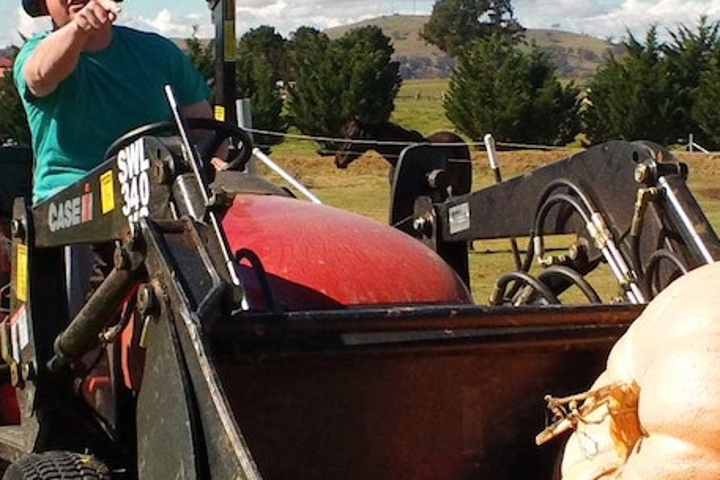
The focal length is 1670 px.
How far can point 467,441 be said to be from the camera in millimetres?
3521

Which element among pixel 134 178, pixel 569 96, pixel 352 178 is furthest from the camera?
pixel 569 96

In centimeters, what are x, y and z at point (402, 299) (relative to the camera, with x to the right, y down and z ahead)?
(10, 14, 391)

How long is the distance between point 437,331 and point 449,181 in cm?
190

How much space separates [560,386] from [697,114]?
39.7 m

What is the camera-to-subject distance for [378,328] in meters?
3.32

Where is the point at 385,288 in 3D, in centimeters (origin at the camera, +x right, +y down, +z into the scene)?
(6, 11, 392)

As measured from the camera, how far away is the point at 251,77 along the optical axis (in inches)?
1755

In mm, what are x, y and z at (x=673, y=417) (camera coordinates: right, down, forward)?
(541, 308, 2861)

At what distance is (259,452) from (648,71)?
4001cm

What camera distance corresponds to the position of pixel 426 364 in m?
3.44

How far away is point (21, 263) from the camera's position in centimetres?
412

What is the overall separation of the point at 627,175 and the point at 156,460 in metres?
1.64

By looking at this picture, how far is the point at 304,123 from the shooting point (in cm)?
4505

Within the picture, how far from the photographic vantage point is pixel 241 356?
3.18m

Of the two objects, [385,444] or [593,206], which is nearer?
[385,444]

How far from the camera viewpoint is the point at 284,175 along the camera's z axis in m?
5.15

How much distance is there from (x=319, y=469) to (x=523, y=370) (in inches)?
19.3

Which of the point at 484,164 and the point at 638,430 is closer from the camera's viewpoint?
the point at 638,430

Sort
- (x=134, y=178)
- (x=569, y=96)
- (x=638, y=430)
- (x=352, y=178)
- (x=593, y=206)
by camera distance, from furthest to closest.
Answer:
1. (x=569, y=96)
2. (x=352, y=178)
3. (x=593, y=206)
4. (x=134, y=178)
5. (x=638, y=430)

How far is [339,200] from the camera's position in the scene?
87.3ft

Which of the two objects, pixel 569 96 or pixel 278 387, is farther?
pixel 569 96

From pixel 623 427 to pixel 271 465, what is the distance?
0.77 metres
